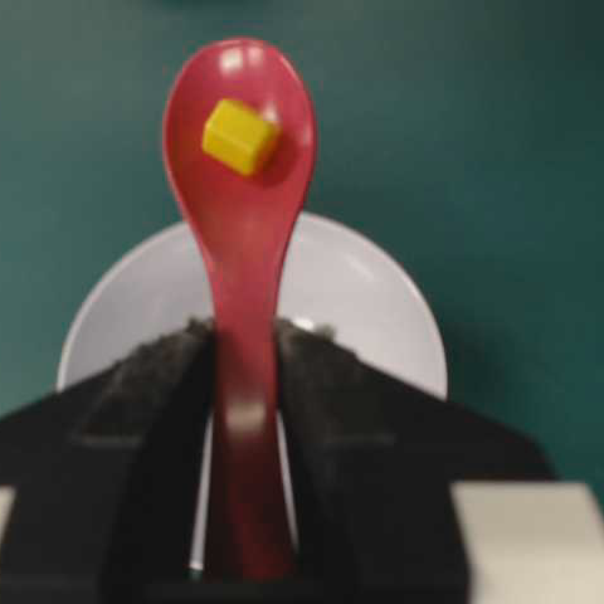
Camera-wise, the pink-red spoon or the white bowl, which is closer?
the pink-red spoon
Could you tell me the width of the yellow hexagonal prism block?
15 millimetres
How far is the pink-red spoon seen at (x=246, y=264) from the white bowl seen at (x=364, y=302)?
199 millimetres
